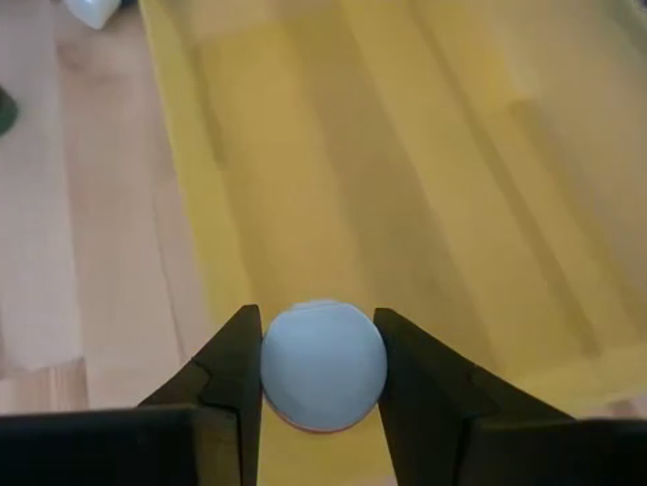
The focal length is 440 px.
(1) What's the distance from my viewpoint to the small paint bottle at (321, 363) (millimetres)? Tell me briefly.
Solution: Looking through the camera, the small paint bottle at (321, 363) is about 88mm away.
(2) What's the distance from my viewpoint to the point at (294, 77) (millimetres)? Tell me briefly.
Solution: Looking through the camera, the point at (294, 77) is about 245mm away.
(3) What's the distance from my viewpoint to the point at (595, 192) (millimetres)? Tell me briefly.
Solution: Looking through the camera, the point at (595, 192) is about 216mm away.
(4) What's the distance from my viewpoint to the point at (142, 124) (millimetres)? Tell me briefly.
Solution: Looking through the camera, the point at (142, 124) is about 237mm away.
